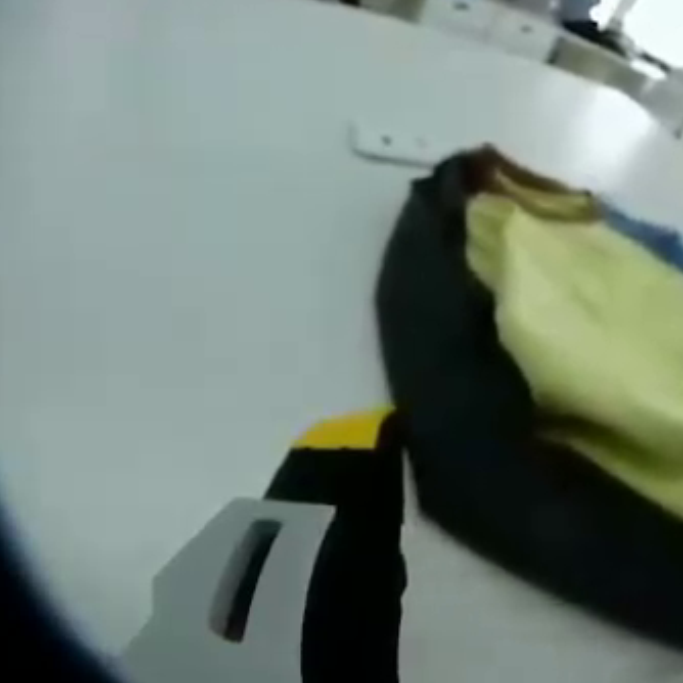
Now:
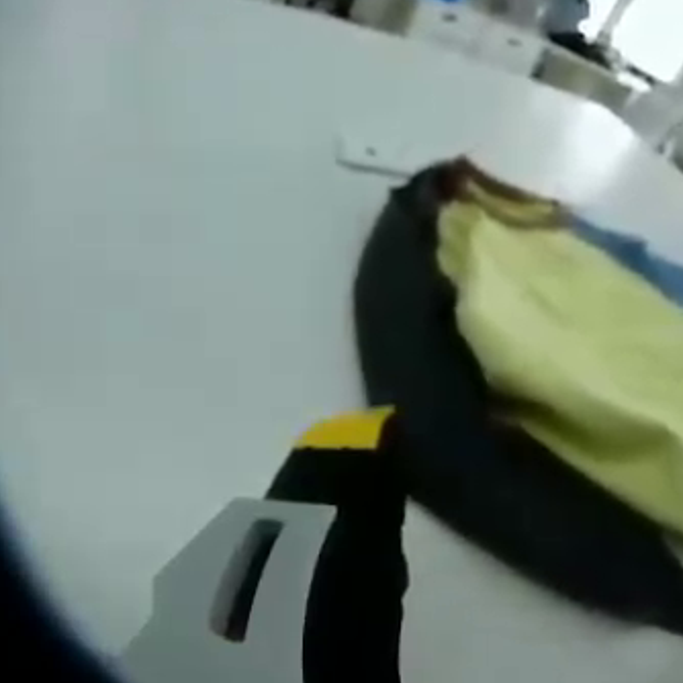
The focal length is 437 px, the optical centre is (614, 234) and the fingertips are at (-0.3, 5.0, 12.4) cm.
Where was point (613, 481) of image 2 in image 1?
[669, 497]
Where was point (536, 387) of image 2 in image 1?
[588, 400]
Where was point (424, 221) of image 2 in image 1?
[450, 215]
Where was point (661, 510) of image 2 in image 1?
out of view
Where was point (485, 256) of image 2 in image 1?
[521, 253]
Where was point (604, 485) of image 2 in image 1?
[660, 503]
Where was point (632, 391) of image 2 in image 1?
out of view
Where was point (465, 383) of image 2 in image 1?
[508, 396]
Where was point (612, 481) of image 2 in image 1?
[669, 498]
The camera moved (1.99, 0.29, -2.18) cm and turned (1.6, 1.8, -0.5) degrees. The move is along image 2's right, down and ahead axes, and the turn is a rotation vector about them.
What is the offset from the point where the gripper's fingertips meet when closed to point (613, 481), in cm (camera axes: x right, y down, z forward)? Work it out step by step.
Same point in image 1: (669, 497)
Lens distortion: too large to triangulate
Depth by eye ≈ 17.7 cm
Right of the camera ≈ -0.1 cm
Down from the camera ≈ 11.3 cm
Offset = (right, down, depth) - fingertips = (-0.1, 11.3, 17.7) - (-0.3, 5.0, 12.4) = (0.2, 6.3, 5.3) cm
Between the fingers? no
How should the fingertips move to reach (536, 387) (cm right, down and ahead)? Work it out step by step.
Same point in image 1: (588, 400)
Lens distortion: too large to triangulate
Depth by eye ≈ 18.9 cm
Right of the camera ≈ -3.6 cm
Down from the camera ≈ 7.0 cm
Offset = (right, down, depth) - fingertips = (-3.6, 7.0, 18.9) - (-0.3, 5.0, 12.4) = (-3.3, 2.0, 6.5) cm
Between the fingers? no
